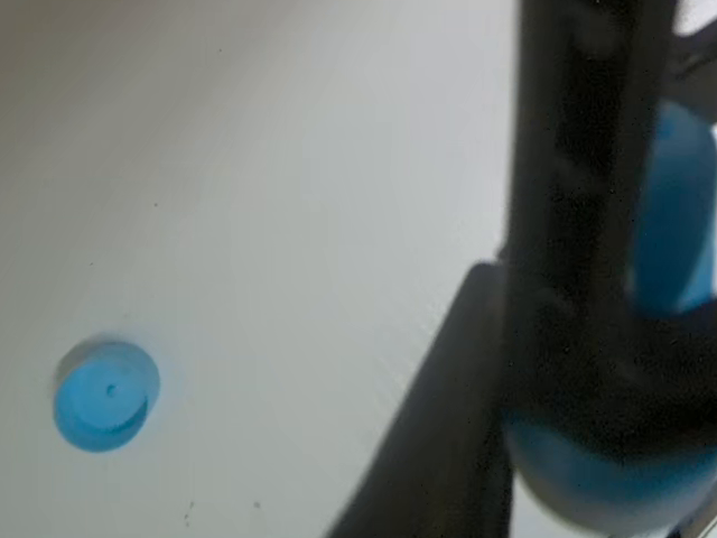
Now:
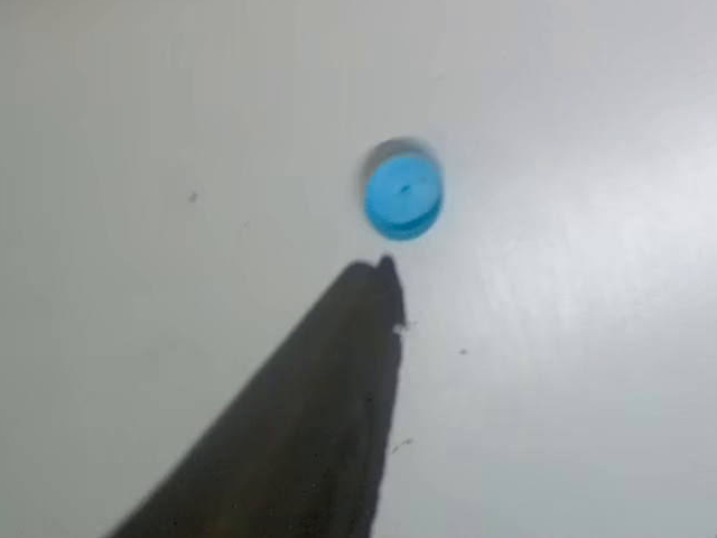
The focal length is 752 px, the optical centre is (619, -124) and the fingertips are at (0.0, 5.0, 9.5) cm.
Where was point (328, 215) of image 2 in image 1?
[41, 448]
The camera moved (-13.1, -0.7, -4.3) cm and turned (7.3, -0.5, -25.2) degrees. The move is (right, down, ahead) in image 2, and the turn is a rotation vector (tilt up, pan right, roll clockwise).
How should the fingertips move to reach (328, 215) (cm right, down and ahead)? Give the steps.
Match in image 1: (41, 448)
Lens distortion: small
Without the rotation = (41, 448) rotated by (-7.3, 0.5, 25.2) degrees = (-223, 266)
Disparity in x = -223 - 328 = -551 px
Pixels from centre = -223 - 619 = -842 px
Depth = (focal length * move right - pixels from centre * move ahead) / disparity = (752 * (-13.1) - (-842) * (-4.3)) / (-551) = (-9851.2 - 3620.6) / (-551) = -13471.8 / (-551) = 24.4 cm
Right of the camera ~ -9.5 cm
Down from the camera ~ 10.4 cm
From the fingertips = (right, down, depth) - fingertips = (-9.5, 10.4, 24.4) - (0.0, 5.0, 9.5) = (-9.5, 5.4, 14.9) cm
Would the fingertips close on that exact spot? no
